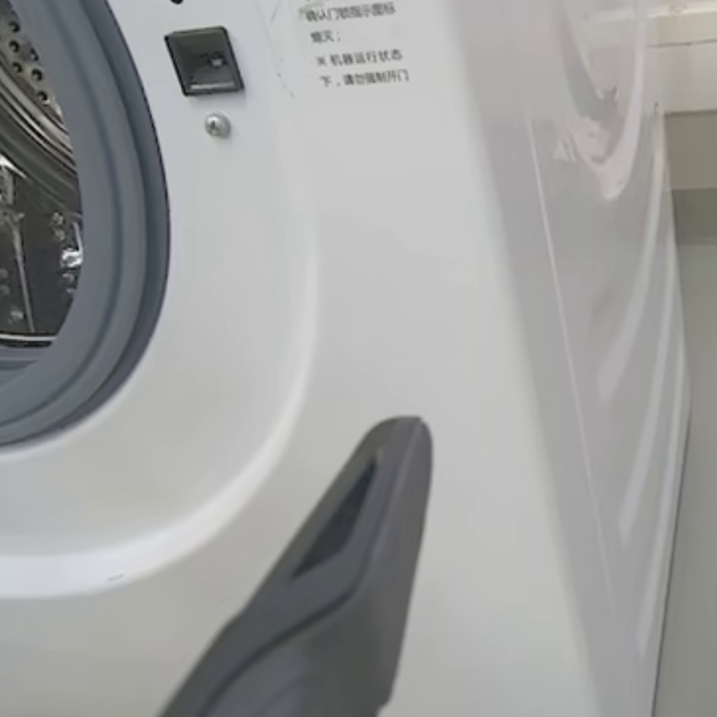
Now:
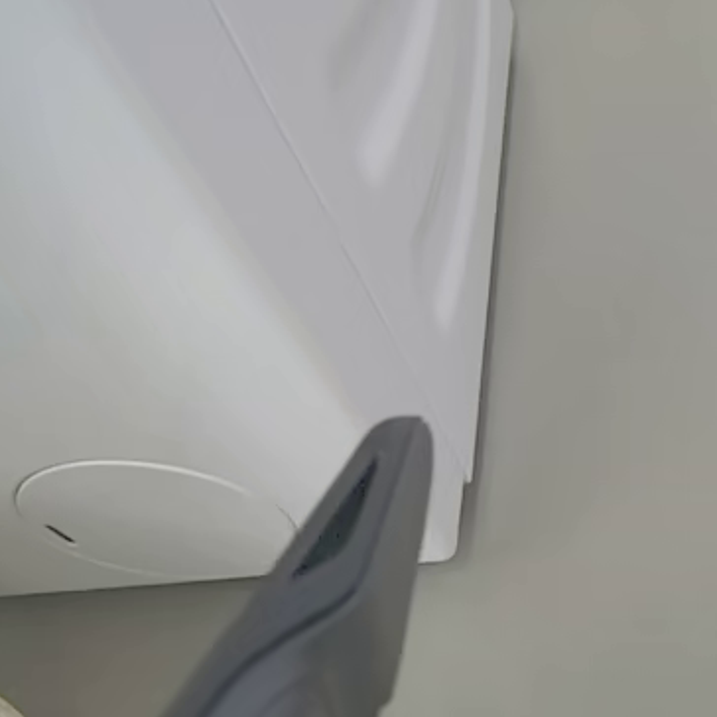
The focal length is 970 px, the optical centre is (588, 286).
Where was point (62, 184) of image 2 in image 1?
[487, 532]
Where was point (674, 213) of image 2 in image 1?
out of view
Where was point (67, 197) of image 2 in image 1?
[485, 540]
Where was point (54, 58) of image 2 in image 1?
[522, 467]
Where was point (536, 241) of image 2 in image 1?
[700, 592]
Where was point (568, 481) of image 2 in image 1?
out of view
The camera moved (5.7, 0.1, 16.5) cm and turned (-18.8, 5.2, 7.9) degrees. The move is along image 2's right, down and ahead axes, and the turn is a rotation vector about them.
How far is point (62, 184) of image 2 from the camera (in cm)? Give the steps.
Same point in image 1: (487, 532)
Lens distortion: small
Without the rotation = (487, 532) rotated by (18.8, -5.2, -7.9) degrees = (413, 228)
Parallax in x = 413 - 62 = 351 px
Pixels from centre = 413 - 588 = -175 px
Depth = (focal length * move right - pixels from centre * move ahead) / parallax = (970 * 5.7 - (-175) * 16.5) / 351 = (5529 - (-2887.5)) / 351 = 8416.5 / 351 = 24.0 cm
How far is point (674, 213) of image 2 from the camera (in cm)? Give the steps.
Same point in image 1: out of view, so can't triangulate
Estimated depth: about 54.5 cm
